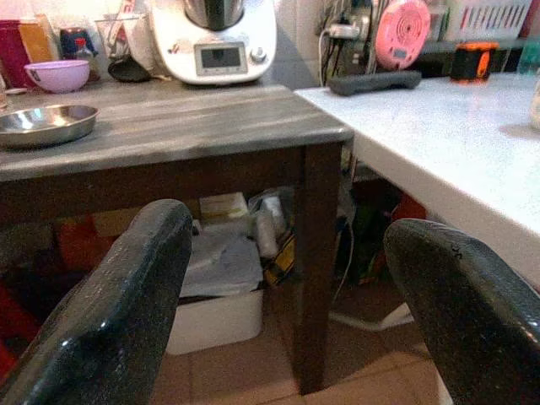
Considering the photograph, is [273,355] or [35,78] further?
[273,355]

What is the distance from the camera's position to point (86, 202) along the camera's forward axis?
0.50 m

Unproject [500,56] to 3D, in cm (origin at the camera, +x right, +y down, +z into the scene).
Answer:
(60.8, -38.8, 91.0)

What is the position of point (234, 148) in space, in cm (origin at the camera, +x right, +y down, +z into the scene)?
(-5.4, -7.4, 47.5)

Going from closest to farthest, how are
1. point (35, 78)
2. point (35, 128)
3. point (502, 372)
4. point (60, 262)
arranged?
point (502, 372) < point (35, 128) < point (35, 78) < point (60, 262)

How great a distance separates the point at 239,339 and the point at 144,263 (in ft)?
3.44

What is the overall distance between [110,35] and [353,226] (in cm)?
88.1

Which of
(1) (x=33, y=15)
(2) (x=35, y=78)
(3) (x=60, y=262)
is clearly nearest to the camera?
(2) (x=35, y=78)

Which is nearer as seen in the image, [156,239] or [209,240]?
[156,239]

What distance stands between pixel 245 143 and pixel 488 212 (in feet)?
0.99

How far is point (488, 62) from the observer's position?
789 mm

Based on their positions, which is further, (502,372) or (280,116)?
(280,116)

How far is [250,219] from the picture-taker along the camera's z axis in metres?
1.10

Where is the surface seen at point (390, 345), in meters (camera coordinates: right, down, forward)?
(0.346, 0.427, 1.009)

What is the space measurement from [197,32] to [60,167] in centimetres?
52.8

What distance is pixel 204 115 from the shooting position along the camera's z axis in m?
0.60

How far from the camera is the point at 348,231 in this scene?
1.02 meters

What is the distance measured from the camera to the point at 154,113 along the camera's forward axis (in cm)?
61.9

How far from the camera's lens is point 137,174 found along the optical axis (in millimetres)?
491

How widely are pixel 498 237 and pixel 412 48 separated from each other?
646 millimetres

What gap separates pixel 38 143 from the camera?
46.1 cm

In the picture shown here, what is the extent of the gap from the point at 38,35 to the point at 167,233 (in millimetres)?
1051

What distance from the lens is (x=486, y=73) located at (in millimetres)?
801
